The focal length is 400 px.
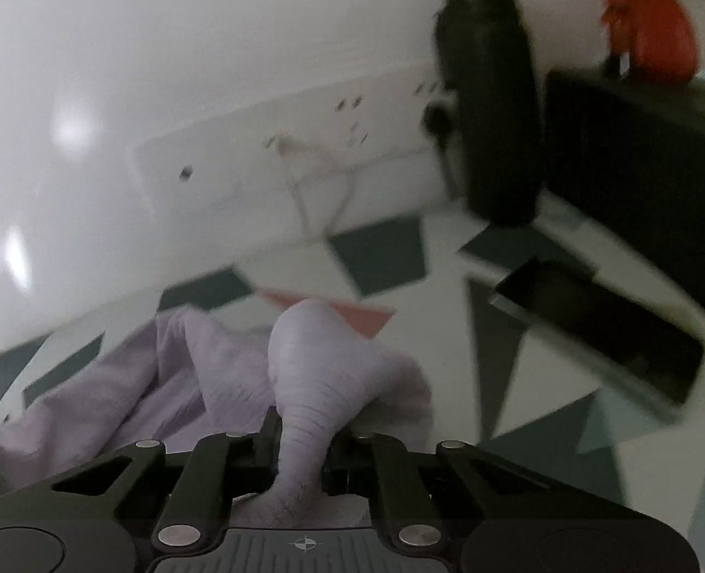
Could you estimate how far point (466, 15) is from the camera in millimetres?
286

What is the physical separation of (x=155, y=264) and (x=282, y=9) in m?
0.29

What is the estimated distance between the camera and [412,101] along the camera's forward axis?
385 mm

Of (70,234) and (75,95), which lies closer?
(75,95)

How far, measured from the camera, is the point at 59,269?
36.1cm

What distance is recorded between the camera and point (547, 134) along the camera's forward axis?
1.350ft

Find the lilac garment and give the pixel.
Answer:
[320,370]

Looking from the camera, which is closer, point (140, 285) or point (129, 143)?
point (129, 143)

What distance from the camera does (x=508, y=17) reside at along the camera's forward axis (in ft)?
0.91

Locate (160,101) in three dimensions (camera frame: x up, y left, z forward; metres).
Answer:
(0.175, 0.171, 0.319)

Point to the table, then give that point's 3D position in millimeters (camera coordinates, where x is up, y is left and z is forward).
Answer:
[566, 402], at (-67, -132, 216)

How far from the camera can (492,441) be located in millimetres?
208

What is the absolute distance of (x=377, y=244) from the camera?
39.6cm

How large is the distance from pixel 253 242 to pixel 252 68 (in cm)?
18.0

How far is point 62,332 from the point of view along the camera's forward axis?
37.6cm

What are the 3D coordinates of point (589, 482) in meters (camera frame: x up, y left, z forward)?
(-0.099, -0.130, 0.172)

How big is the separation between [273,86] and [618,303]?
1.123 feet

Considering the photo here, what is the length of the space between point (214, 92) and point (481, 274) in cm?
28.6

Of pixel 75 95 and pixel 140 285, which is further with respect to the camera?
pixel 140 285
